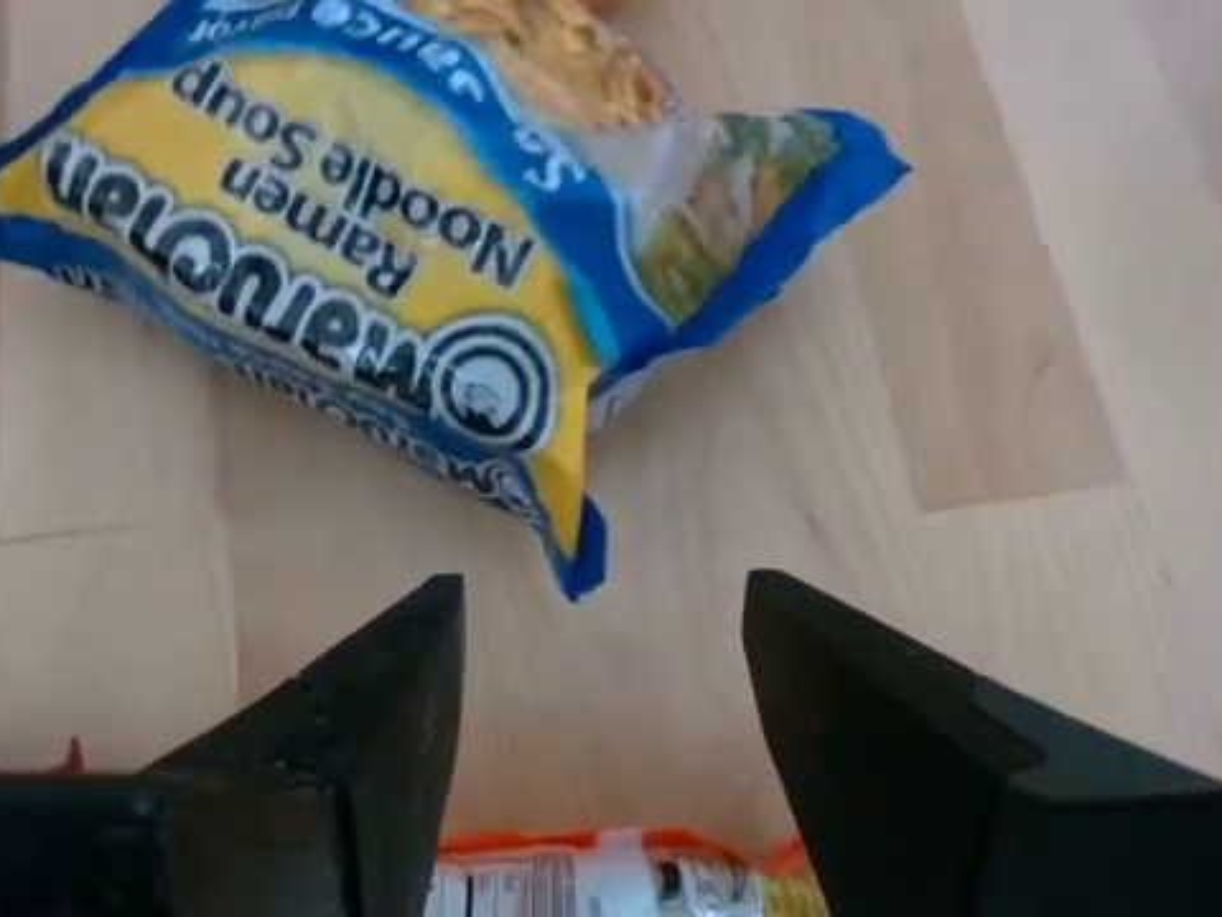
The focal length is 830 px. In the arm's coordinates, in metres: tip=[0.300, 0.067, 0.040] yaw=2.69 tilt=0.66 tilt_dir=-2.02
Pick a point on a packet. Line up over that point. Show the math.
Packet: at (403, 192)
Spot straight below the gripper: (578, 639)
Gap right in the picture ≈ -0.030 m
Gap up in the picture ≈ 0.061 m
Picture right, in the arm's axes = (cos(yaw), sin(yaw)) = (cos(2.69), sin(2.69)) = (-0.900, 0.436)
Picture up, in the arm's axes = (-sin(yaw), cos(yaw)) = (-0.436, -0.900)
Move = gap right × picture right + gap up × picture up = -0.030 × (-0.900, 0.436) + 0.061 × (-0.436, -0.900) = (0.000, -0.068) m
Target = tip + move = (0.300, 0.067) + (0.000, -0.068) = (0.300, -0.001) m
Length of the move = √(0.000² + (-0.068)²) = 0.068 m
Lined up to begin with (within 0.02 m)? 0.068 ≥ 0.02, so no
